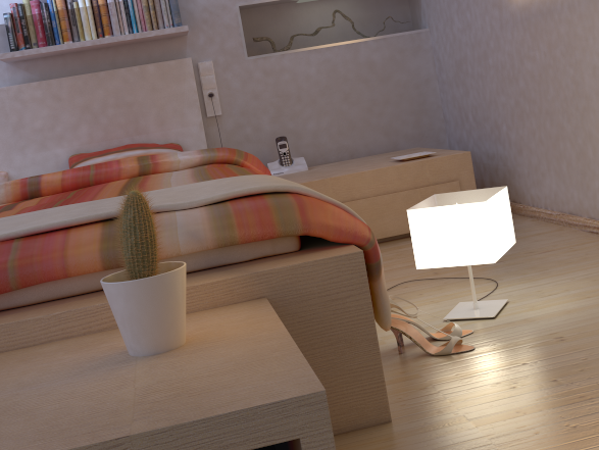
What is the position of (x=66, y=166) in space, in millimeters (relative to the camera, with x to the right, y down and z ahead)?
(-1164, -294, 4568)

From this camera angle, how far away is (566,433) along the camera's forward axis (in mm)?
1661

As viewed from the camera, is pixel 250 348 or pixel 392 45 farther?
pixel 392 45

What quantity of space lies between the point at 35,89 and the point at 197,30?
2.86 feet

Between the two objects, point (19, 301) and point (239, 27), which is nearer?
point (19, 301)

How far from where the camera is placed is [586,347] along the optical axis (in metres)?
2.11

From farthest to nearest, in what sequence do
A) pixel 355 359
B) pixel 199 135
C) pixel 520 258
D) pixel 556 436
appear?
pixel 199 135
pixel 520 258
pixel 355 359
pixel 556 436

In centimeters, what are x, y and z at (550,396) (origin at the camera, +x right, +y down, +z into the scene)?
(51, 35, 185)

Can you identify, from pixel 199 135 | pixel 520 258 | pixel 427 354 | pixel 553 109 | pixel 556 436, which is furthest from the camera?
pixel 199 135

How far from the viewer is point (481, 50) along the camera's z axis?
4.19 meters

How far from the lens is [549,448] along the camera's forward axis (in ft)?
5.29

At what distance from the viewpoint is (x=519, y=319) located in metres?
2.43

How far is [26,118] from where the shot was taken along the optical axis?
451 cm

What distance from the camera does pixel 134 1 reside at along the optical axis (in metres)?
4.43

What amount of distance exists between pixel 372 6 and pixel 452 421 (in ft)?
12.1

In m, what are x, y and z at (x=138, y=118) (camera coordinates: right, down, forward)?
(-0.82, -0.54, 4.60)

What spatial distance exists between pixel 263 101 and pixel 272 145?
0.24 metres

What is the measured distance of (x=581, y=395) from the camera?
1.83 metres

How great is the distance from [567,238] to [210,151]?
1.46 meters

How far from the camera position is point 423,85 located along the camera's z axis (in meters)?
4.91

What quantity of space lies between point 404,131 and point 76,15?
1.82 m

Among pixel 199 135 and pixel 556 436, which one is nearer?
pixel 556 436

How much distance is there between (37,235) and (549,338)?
123 centimetres
